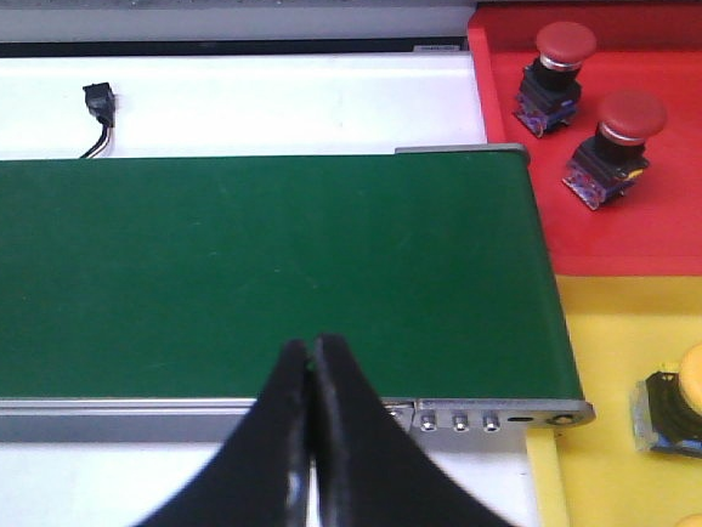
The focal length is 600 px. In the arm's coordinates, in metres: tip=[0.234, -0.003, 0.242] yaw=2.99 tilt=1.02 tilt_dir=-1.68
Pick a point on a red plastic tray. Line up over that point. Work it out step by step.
Red plastic tray: at (646, 234)
Spot straight below the gripper: below the image
Gap right in the image ≈ 0.197 m
Gap up in the image ≈ 0.185 m
Image right, in the arm's axes = (cos(yaw), sin(yaw)) = (cos(2.99), sin(2.99)) = (-0.989, 0.151)
Image up, in the arm's axes = (-sin(yaw), cos(yaw)) = (-0.151, -0.989)
Move = gap right × image right + gap up × image up = 0.197 × (-0.989, 0.151) + 0.185 × (-0.151, -0.989) = (-0.223, -0.153) m
New position = tip + move = (0.234, -0.003) + (-0.223, -0.153) = (0.011, -0.156) m
Distance to move = √((-0.223)² + (-0.153)²) = 0.270 m
Already lined up (within 0.02 m)? 0.270 ≥ 0.02, so no
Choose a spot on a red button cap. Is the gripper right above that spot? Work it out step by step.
Red button cap: at (569, 41)
Spot straight below the gripper: below the image
Gap right in the image ≈ 0.155 m
Gap up in the image ≈ 0.284 m
Image right, in the arm's axes = (cos(yaw), sin(yaw)) = (cos(2.99), sin(2.99)) = (-0.989, 0.151)
Image up, in the arm's axes = (-sin(yaw), cos(yaw)) = (-0.151, -0.989)
Move = gap right × image right + gap up × image up = 0.155 × (-0.989, 0.151) + 0.284 × (-0.151, -0.989) = (-0.196, -0.257) m
New position = tip + move = (0.234, -0.003) + (-0.196, -0.257) = (0.038, -0.260) m
Distance to move = √((-0.196)² + (-0.257)²) = 0.323 m
Lined up (within 0.02 m)? 0.323 ≥ 0.02, so no
